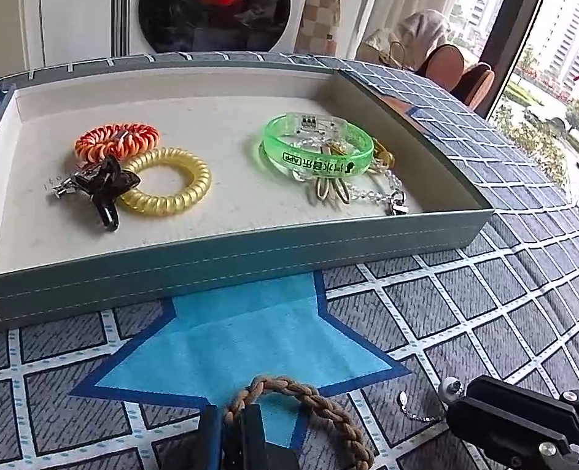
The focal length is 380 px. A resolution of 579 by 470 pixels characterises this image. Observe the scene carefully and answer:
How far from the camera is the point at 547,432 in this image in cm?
10.1

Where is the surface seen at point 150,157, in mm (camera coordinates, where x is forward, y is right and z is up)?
(212, -79, 48)

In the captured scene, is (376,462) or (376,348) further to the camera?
(376,348)

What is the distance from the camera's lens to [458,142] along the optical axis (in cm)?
40.0

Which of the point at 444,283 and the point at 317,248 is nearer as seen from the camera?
the point at 317,248

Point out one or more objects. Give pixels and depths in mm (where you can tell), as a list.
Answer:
- brown braided bracelet (326, 408)
- green bangle (317, 152)
- black hair clip (105, 188): 173 mm
- yellow coil tie (174, 181)
- orange coil tie (116, 139)
- teal tray (203, 275): 153 mm

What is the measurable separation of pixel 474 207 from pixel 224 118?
0.191 meters

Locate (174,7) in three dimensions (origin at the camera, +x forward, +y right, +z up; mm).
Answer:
(1010, -319, 746)

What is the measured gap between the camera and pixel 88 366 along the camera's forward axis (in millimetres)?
123

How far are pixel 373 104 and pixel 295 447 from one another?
28.3 centimetres

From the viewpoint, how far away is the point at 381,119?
0.309 meters

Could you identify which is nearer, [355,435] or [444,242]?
[355,435]

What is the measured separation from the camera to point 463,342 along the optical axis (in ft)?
0.597

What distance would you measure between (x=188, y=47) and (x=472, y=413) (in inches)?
50.52

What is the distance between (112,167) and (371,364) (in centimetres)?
15.6

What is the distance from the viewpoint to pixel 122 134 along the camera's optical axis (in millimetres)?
213

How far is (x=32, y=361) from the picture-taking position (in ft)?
0.384

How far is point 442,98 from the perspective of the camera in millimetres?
526
